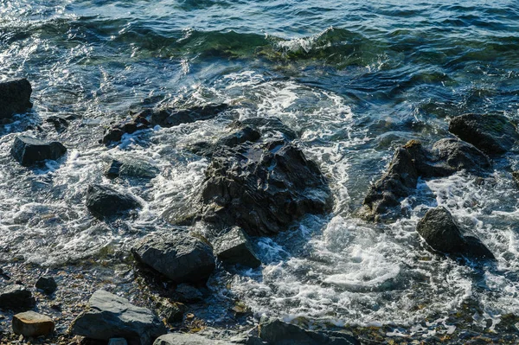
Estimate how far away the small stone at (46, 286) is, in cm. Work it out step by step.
Opposite edges: (35, 285), (57, 285)
True size ≈ 32.5 cm
Size in the image = 57 - 35 = 22 px
Focal length ≈ 580 px
Distance from the camera = focal length * true size / size in the image = 580 * 32.5 / 22 = 856.8 cm
